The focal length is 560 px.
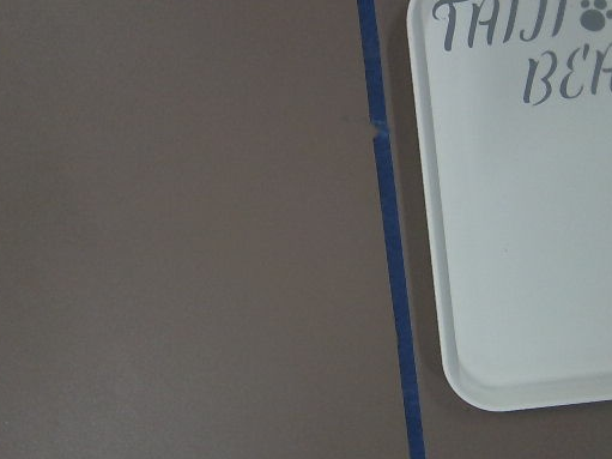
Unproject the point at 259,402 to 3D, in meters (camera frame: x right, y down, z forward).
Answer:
(-0.030, 0.110, 0.356)

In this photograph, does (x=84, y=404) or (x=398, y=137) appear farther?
(x=84, y=404)

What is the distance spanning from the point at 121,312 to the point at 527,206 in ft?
0.85

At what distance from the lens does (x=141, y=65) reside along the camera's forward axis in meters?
0.34

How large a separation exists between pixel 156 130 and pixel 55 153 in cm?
6.5

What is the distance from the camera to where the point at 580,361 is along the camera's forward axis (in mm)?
342

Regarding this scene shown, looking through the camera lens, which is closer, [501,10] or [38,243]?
[501,10]

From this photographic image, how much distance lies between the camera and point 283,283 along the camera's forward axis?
34.8 centimetres

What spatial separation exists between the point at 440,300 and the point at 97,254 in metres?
0.21

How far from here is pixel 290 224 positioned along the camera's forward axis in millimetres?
344

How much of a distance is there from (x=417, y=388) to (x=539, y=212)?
0.13 meters

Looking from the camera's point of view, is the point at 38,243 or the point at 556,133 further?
the point at 38,243

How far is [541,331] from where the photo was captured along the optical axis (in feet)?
1.12

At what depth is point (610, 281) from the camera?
33.7cm

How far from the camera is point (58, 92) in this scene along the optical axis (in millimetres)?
343

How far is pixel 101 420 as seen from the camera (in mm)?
362

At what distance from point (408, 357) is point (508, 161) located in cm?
13.5

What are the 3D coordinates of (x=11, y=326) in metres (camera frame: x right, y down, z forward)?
(-0.190, 0.063, 0.359)

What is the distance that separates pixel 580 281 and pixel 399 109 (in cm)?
15.1

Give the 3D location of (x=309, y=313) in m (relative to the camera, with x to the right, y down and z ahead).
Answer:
(0.002, 0.053, 0.349)

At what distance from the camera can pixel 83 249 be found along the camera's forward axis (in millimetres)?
352
